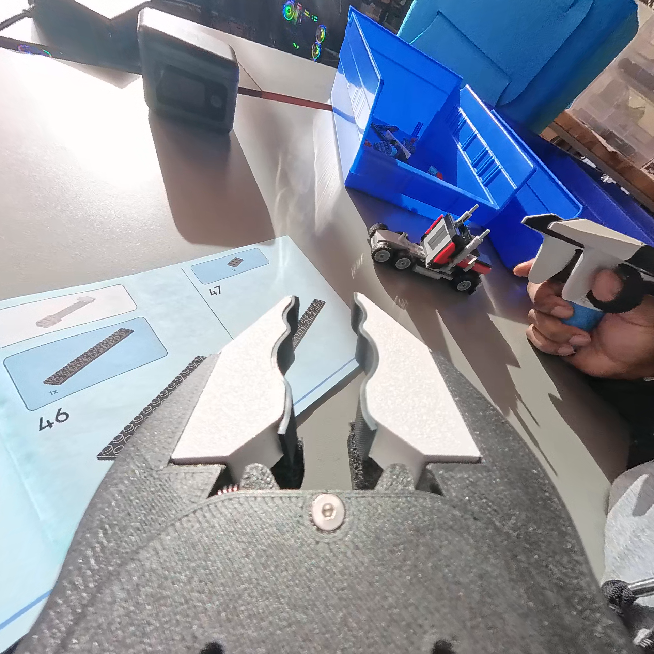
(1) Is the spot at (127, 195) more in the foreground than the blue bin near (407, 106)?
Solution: Yes
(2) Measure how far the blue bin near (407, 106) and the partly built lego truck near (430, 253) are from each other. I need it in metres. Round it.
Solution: 0.38 metres
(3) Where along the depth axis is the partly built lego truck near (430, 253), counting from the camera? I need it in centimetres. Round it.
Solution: 28 centimetres
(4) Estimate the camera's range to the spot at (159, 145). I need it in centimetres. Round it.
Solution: 23 centimetres
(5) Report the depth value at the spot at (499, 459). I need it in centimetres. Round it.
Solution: 6 centimetres
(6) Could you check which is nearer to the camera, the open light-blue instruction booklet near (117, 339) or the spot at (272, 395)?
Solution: The spot at (272, 395)
